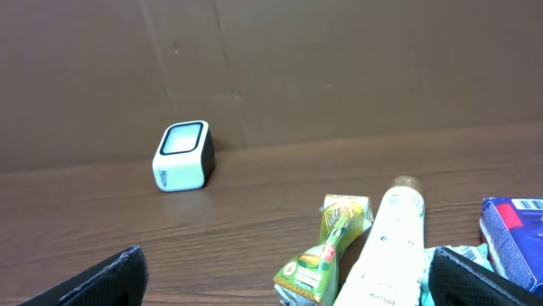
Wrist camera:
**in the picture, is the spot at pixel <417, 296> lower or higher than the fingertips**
Lower.

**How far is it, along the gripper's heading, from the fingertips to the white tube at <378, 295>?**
10.7 centimetres.

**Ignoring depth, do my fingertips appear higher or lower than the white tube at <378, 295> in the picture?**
Higher.

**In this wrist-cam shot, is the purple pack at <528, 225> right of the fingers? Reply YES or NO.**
YES.

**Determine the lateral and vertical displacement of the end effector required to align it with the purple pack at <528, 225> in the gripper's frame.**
Right by 21.3 centimetres, then down by 9.2 centimetres.

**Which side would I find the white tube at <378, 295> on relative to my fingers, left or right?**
Right.

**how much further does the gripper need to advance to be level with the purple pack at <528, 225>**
13.7 centimetres.

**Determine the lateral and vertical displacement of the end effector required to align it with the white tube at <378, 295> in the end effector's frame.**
Right by 7.8 centimetres, then down by 14.3 centimetres.

